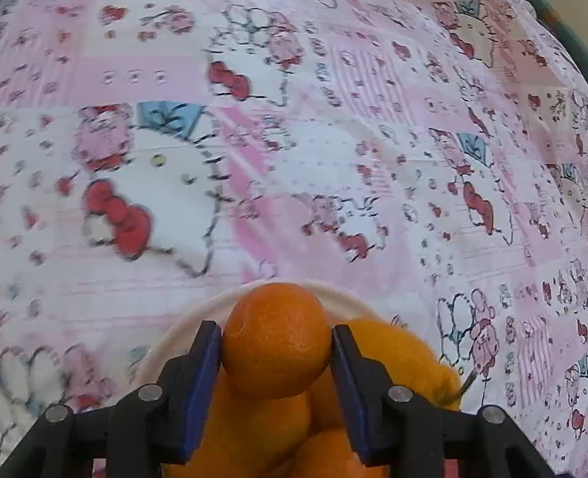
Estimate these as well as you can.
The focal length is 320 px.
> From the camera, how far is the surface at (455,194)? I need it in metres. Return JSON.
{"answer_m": 0.300}
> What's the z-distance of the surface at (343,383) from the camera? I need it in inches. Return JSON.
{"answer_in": 3.6}
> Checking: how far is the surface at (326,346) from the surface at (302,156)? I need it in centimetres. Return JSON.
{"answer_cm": 17.8}
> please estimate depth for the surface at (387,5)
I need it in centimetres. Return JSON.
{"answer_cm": 40.7}
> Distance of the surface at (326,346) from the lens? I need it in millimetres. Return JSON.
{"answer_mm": 106}
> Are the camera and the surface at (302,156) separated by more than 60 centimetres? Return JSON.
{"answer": false}
